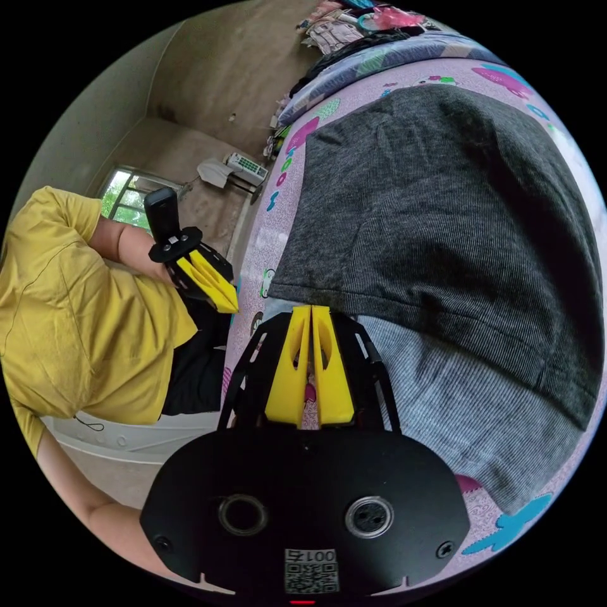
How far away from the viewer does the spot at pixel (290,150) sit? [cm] 33.2 centimeters
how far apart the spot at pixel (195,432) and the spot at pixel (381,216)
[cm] 196.3 centimeters
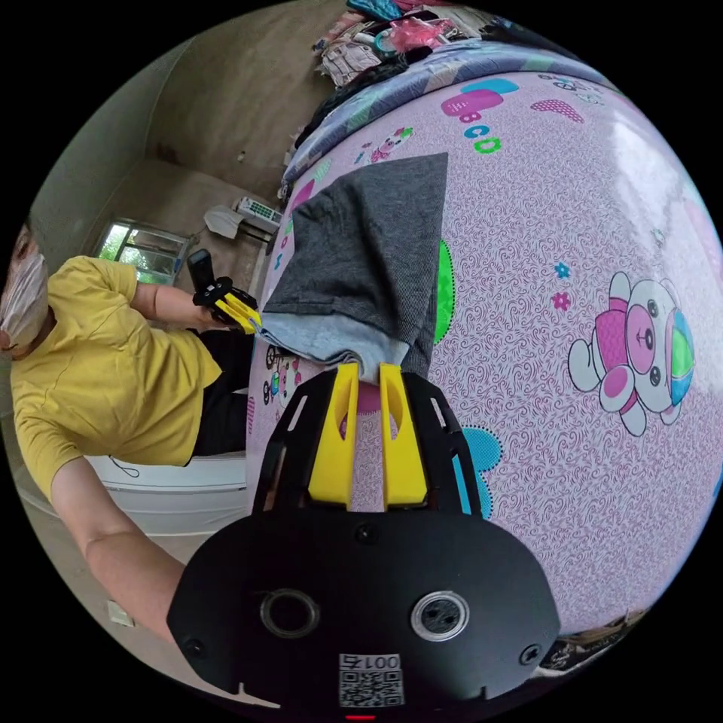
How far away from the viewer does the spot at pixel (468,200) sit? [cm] 16.7 centimeters
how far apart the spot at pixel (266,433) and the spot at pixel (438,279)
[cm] 40.3 centimeters
